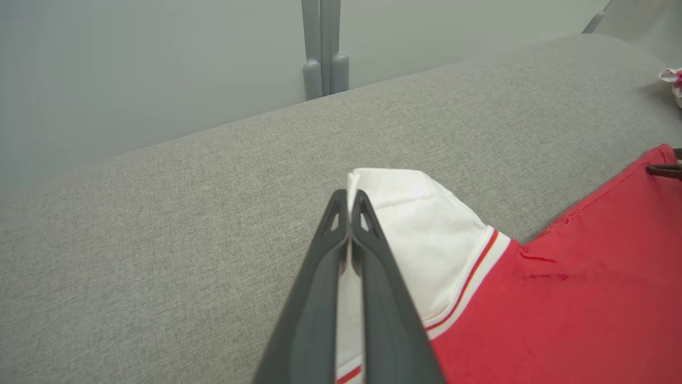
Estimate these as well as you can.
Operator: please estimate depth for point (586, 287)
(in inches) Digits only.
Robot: 7.2
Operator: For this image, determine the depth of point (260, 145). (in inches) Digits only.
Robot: 10.0
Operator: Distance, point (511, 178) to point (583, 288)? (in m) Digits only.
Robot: 0.100
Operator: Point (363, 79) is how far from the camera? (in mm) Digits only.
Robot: 642
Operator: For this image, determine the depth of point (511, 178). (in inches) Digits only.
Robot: 9.2
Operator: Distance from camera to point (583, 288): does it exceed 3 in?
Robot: Yes.
